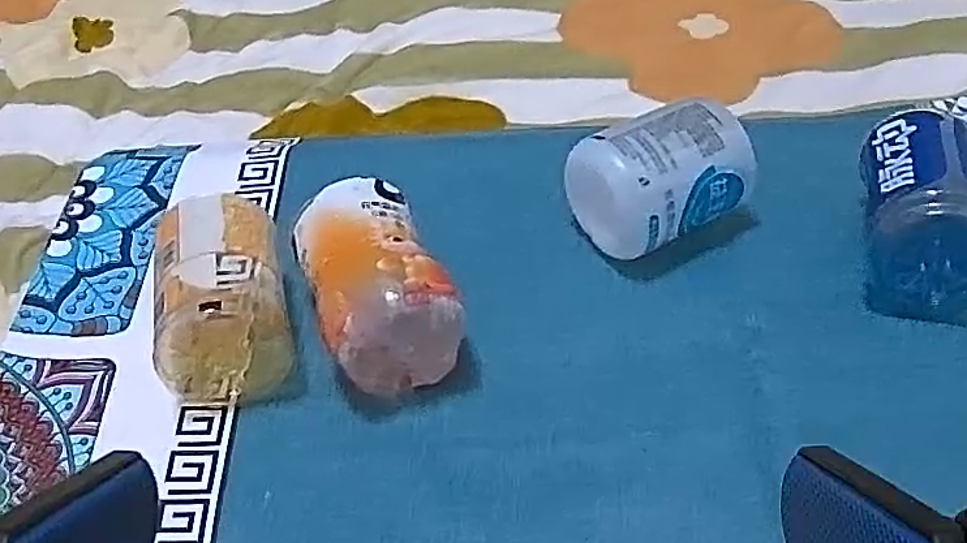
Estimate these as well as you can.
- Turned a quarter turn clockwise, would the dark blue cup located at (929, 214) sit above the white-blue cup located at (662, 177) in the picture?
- No
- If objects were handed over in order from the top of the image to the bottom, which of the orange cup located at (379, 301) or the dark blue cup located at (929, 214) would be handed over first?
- The dark blue cup
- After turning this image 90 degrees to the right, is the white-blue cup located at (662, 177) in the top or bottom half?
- Bottom
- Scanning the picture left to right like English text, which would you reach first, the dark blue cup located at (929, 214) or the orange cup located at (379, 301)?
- The orange cup
